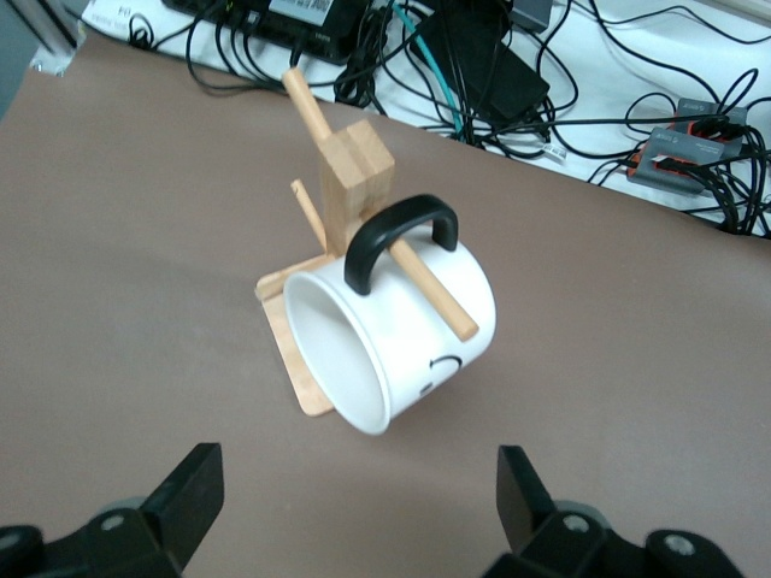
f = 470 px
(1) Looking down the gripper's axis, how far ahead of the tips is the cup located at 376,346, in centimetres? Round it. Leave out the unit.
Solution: 5
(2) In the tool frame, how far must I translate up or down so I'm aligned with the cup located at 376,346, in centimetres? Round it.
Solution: up: 3
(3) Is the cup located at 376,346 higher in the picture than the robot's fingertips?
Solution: yes
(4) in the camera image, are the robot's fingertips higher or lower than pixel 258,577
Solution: higher
